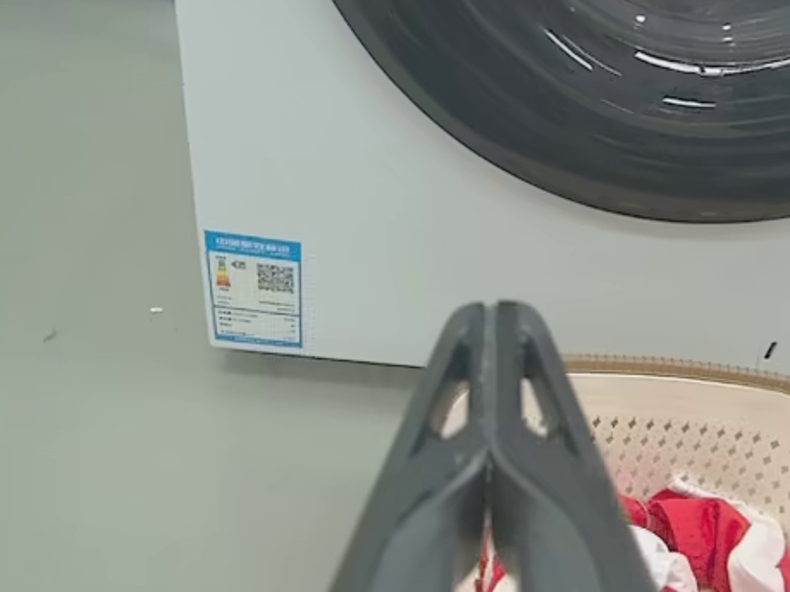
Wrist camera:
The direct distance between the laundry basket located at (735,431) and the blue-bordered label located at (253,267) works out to 36 centimeters.
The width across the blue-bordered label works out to 7 centimeters.
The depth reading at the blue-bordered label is 62 centimeters.
